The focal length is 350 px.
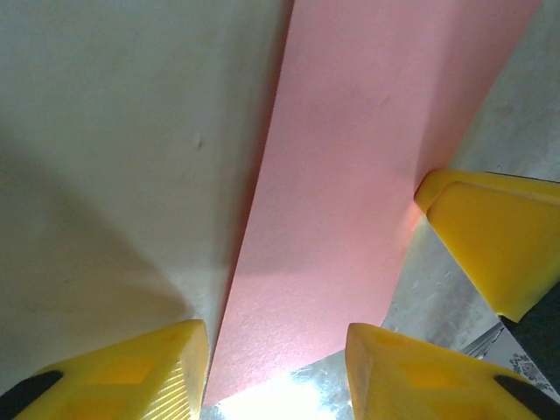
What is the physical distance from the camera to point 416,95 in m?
0.106

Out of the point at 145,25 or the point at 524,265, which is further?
the point at 524,265

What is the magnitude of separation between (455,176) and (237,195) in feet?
0.291

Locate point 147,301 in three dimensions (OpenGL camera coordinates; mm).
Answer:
(-29, -20, -79)

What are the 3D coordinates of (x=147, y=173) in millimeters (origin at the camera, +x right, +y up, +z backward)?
(-24, 7, -65)

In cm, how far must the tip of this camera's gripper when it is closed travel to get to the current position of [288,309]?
2.6

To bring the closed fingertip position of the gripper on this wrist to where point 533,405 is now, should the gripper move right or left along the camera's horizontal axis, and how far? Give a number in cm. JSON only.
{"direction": "right", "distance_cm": 4.1}

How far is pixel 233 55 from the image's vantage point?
0.064 metres

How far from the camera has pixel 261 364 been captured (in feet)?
0.414

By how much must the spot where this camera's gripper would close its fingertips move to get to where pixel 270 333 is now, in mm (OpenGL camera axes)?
(-2, -8, -26)

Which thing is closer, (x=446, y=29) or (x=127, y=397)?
(x=127, y=397)

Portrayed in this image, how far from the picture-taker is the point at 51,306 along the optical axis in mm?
65

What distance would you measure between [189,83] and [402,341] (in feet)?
0.231

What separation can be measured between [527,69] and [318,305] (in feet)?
0.454

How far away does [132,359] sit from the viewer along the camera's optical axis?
0.071 m

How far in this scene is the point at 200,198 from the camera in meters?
0.075

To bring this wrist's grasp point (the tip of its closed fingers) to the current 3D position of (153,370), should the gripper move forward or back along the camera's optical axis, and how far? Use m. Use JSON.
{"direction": "back", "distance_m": 0.029}

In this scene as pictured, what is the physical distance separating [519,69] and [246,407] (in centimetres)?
18.1

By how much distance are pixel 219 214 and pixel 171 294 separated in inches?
0.90

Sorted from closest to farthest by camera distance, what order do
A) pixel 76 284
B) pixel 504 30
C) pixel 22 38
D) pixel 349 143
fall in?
pixel 22 38 → pixel 76 284 → pixel 349 143 → pixel 504 30

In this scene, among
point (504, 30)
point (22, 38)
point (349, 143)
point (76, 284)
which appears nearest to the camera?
point (22, 38)

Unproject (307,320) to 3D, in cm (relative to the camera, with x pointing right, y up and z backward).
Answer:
(1.3, -4.1, -13.2)

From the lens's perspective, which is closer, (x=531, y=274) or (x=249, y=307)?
(x=531, y=274)

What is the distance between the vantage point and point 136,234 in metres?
0.070

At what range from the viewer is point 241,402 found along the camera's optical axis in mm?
132

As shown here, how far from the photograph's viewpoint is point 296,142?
8.4cm
